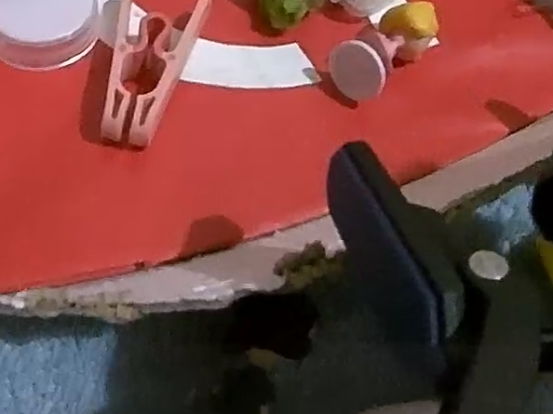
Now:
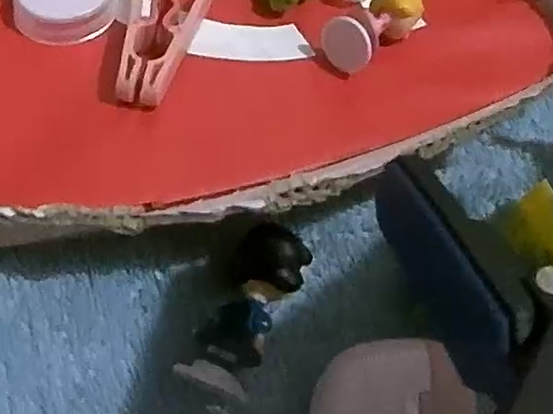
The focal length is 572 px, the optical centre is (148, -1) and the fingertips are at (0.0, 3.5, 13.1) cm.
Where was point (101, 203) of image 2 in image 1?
[88, 269]
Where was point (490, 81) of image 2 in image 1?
[506, 107]
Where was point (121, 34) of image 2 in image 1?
[106, 60]
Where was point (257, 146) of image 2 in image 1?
[258, 191]
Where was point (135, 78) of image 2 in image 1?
[123, 115]
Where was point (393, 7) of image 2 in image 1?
[406, 27]
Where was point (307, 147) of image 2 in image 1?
[314, 191]
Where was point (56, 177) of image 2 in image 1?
[33, 230]
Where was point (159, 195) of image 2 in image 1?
[151, 253]
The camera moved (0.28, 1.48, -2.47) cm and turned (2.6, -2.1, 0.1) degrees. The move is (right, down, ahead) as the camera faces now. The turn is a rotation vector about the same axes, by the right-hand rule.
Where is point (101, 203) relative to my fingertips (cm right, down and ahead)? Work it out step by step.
In image 1: (88, 269)
Lens distortion: too large to triangulate
Depth ≈ 16.1 cm
Right of the camera ≈ -1.4 cm
Down from the camera ≈ 6.0 cm
Offset = (right, down, depth) − fingertips = (-1.4, 6.0, 16.1) − (0.0, 3.5, 13.1) = (-1.4, 2.5, 3.0) cm
Is that point where the fingertips would close? no
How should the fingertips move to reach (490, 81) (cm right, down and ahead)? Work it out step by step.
In image 1: (506, 107)
Lens distortion: too large to triangulate
Depth ≈ 19.4 cm
Right of the camera ≈ 13.4 cm
Down from the camera ≈ 3.2 cm
Offset = (right, down, depth) − fingertips = (13.4, 3.2, 19.4) − (0.0, 3.5, 13.1) = (13.4, -0.3, 6.3) cm
Is that point where the fingertips would close? no
